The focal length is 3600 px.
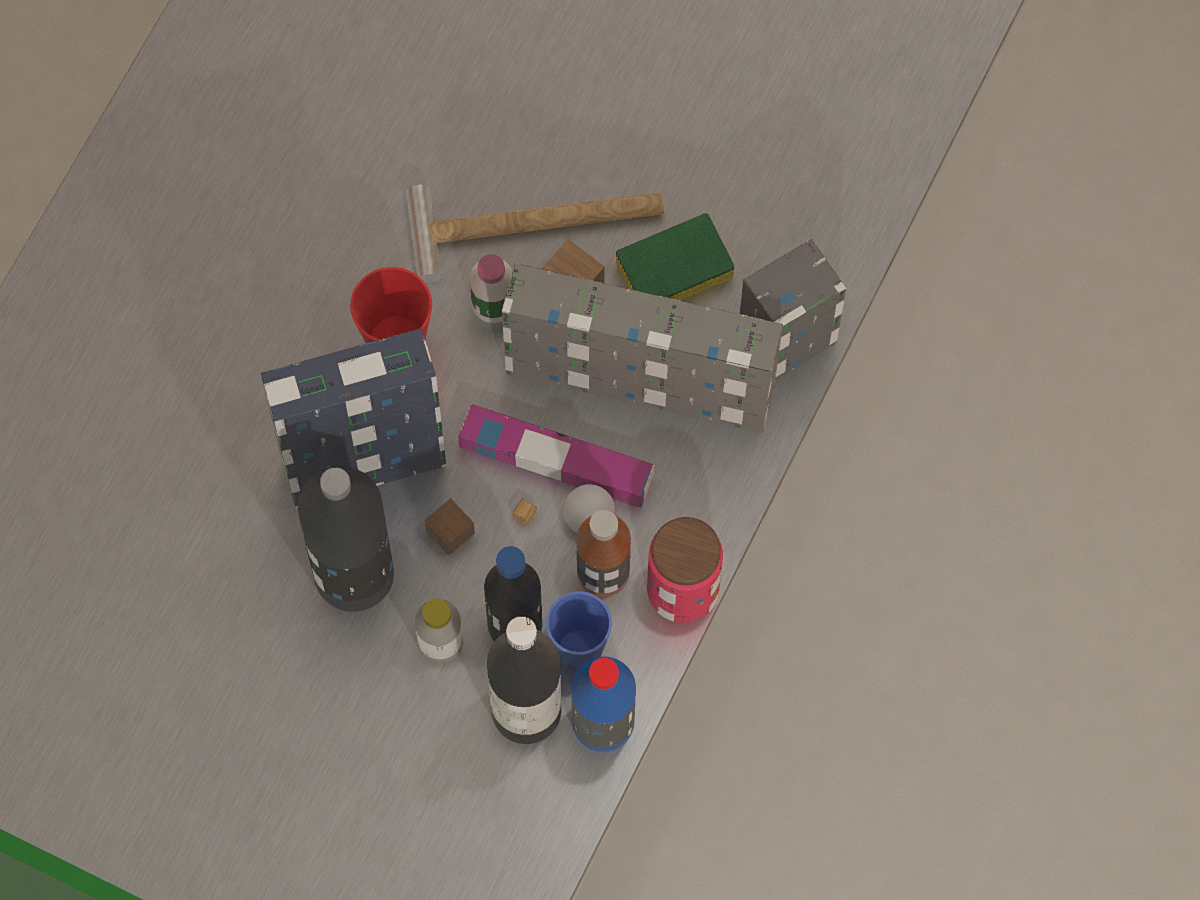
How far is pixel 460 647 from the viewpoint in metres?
3.908

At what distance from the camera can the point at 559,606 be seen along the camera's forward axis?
12.608ft

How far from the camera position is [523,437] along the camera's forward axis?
396.3 cm

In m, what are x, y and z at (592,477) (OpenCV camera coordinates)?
(-0.008, 0.030, 3.948)

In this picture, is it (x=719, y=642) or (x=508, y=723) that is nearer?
(x=508, y=723)

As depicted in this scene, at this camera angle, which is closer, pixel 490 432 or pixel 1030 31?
pixel 490 432

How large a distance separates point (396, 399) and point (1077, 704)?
4.056 feet

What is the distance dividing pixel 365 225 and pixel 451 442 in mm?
281

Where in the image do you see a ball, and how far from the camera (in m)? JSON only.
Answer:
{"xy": [586, 504], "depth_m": 3.916}

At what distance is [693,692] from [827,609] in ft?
0.676

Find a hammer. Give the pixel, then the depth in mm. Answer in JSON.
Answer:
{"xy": [510, 222], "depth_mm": 4061}

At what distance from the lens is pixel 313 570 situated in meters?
3.865

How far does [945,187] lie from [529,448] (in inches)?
42.75

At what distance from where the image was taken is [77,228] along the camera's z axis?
13.399ft

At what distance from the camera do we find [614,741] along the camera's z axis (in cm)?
384.9

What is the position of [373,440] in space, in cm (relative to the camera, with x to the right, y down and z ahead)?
(-24.2, -1.0, 384.5)

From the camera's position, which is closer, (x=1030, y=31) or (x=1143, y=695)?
(x=1143, y=695)

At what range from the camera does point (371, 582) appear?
12.656 feet

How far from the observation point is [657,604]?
153.66 inches
